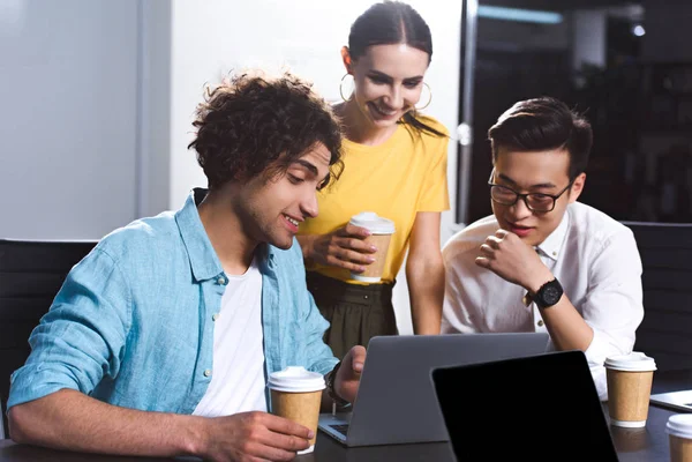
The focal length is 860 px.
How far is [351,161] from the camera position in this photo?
2273 millimetres

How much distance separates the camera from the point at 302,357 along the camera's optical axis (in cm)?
165

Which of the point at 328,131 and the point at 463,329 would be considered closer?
the point at 328,131

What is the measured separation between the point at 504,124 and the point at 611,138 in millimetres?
3161

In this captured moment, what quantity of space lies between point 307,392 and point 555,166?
1.15 m

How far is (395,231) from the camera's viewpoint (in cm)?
224

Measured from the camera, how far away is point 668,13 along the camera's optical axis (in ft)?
16.2

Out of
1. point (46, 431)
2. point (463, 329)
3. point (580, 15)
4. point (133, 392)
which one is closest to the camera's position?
point (46, 431)

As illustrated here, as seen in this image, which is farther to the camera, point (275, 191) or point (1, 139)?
point (1, 139)

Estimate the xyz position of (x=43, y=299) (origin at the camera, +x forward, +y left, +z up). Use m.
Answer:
(1.71, 0.60, -0.14)

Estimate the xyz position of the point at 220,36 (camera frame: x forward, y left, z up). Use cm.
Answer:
(260, 38, 58)

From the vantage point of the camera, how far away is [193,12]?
2.56m

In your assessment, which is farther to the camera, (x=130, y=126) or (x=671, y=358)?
(x=130, y=126)

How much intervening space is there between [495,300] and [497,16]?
138 inches

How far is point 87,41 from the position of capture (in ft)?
8.64

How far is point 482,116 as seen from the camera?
3.21 meters

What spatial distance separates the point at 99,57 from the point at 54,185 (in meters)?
0.42

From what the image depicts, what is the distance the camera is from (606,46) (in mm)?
5262

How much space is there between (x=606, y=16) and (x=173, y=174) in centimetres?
365

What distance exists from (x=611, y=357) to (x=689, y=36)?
13.1 ft

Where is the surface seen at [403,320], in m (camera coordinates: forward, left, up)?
(2.45, -0.16, -0.25)

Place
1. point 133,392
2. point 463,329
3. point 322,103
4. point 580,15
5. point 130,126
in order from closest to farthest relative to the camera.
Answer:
point 133,392 < point 322,103 < point 463,329 < point 130,126 < point 580,15

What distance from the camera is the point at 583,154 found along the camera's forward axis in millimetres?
2186
